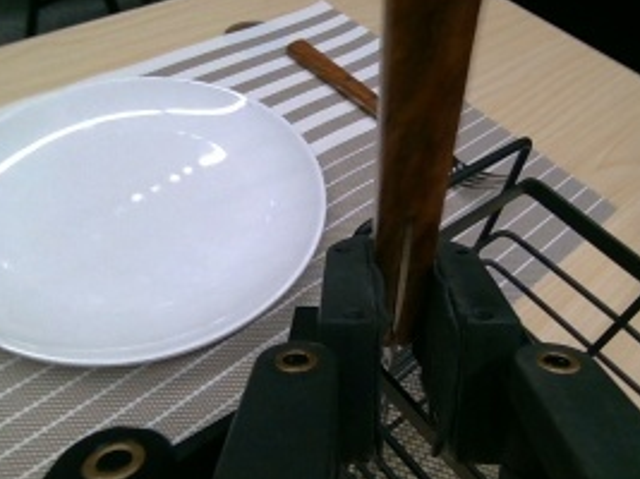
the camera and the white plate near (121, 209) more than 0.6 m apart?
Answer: no
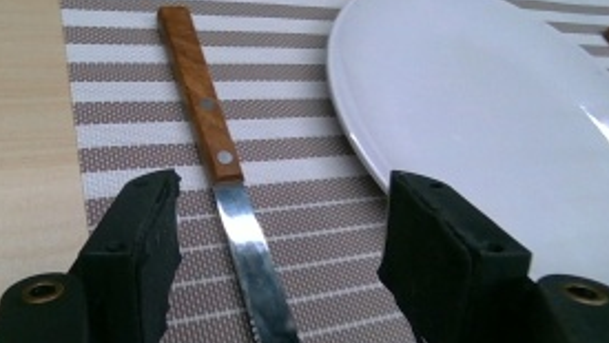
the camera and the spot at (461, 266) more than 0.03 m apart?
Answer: yes
